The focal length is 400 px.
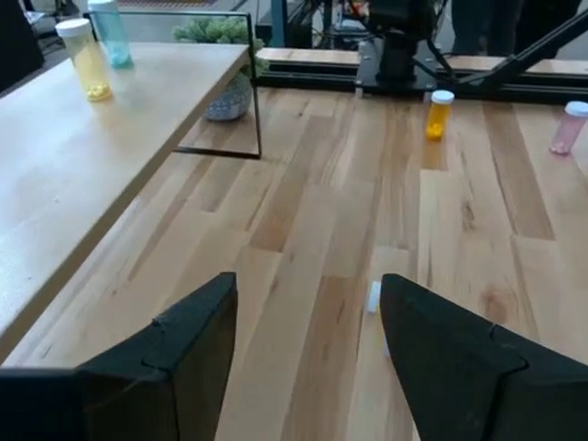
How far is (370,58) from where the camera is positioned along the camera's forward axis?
2.305ft

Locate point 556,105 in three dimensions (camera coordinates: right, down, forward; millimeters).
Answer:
(395, -172, 606)

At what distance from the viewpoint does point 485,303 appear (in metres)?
0.351

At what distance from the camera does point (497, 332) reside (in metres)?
0.073

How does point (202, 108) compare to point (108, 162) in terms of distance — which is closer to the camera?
point (108, 162)

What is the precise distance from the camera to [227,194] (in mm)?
479

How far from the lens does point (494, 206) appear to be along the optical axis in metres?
0.445

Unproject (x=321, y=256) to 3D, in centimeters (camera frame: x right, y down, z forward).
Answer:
(2.7, 3.6, 39.9)

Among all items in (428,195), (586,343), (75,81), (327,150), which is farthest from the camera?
(327,150)

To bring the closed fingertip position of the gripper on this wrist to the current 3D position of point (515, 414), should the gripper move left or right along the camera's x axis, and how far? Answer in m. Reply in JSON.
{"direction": "right", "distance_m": 0.026}

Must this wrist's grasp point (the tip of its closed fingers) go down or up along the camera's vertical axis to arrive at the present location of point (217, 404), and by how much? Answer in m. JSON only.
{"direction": "down", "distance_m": 0.019}

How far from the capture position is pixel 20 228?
224 millimetres

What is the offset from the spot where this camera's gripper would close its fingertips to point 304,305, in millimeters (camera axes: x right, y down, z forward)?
(3, 56, 247)

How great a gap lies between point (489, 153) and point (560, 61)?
34.1 centimetres

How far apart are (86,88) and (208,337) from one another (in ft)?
1.131

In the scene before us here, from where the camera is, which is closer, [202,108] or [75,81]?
[202,108]

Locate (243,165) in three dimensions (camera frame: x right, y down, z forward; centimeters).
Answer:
(-6.7, -7.2, 52.2)

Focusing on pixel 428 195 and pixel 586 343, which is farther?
pixel 428 195

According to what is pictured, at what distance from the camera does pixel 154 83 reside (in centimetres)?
36.8

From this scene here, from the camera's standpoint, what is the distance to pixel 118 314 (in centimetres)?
35.6

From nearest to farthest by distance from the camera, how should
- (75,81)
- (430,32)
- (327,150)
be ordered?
(75,81), (327,150), (430,32)

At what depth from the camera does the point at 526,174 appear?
1.588 ft

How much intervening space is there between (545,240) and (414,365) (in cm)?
38.8

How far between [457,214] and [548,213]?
9.6 cm

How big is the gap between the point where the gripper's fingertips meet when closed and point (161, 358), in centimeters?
5.6

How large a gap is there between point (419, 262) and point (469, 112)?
327mm

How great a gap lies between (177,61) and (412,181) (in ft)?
0.979
